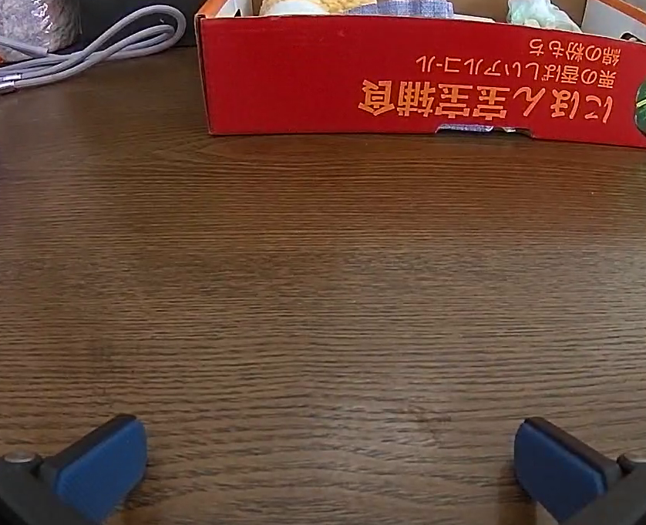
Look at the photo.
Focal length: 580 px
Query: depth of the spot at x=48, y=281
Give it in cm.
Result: 21.8 cm, roughly.
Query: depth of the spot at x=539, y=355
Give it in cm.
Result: 18.4 cm, roughly.
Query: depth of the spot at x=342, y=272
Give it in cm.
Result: 22.1 cm, roughly.
